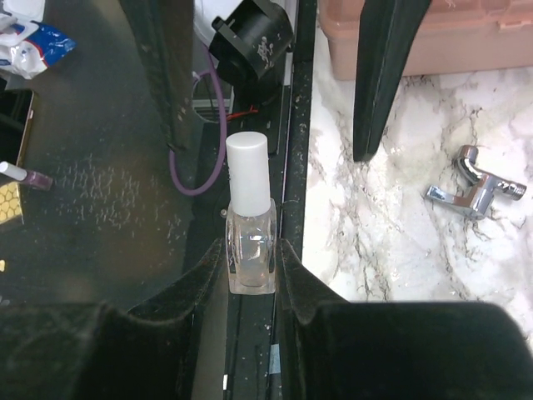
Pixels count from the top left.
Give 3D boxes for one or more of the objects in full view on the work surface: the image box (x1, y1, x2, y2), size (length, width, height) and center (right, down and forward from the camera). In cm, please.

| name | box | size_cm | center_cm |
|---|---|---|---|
| chrome faucet | [426, 145, 527, 220] | [8.1, 8.0, 2.6] | [24.6, -1.2, 38.0] |

